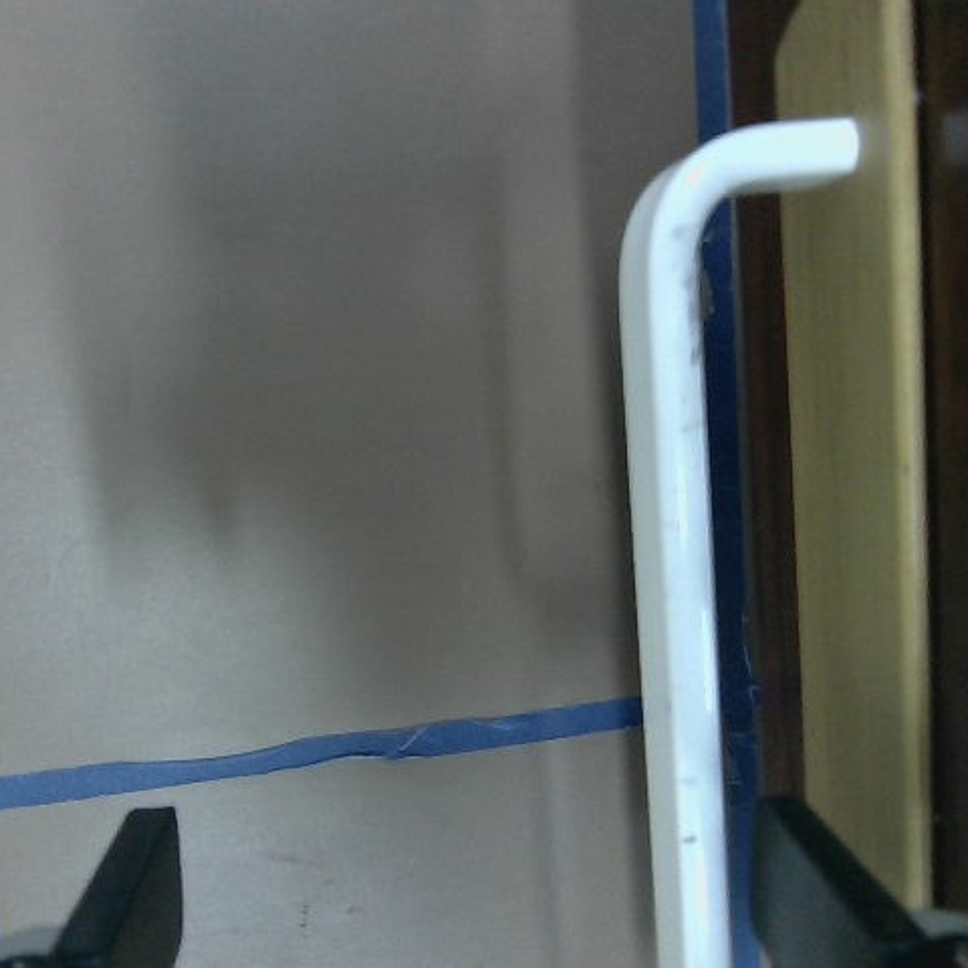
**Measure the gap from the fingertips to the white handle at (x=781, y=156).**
around 0.117 m

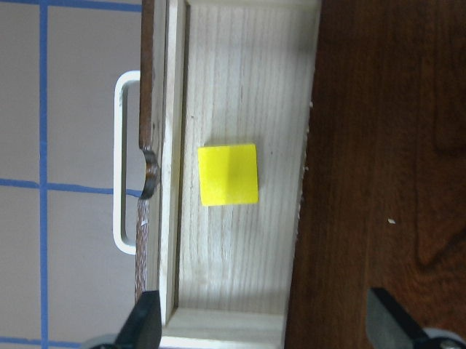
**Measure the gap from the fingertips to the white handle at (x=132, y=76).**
around 0.219 m

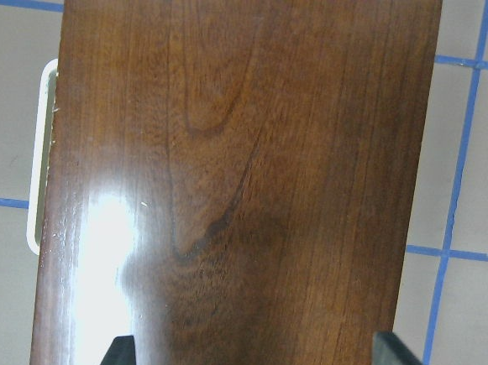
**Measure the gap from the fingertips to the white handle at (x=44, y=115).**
around 0.282 m

